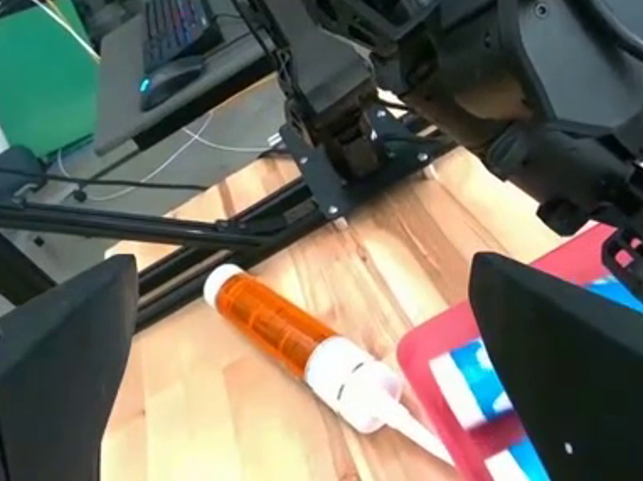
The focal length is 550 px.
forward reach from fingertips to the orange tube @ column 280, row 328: 0.291 meters.
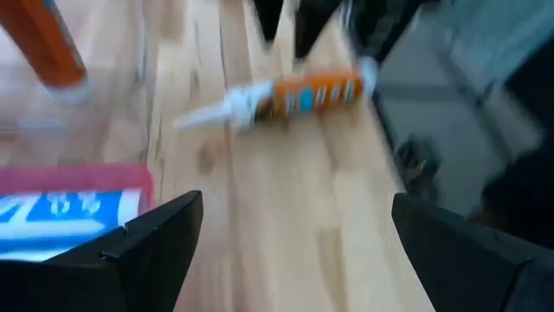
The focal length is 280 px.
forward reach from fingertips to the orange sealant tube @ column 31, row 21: 0.173 meters.
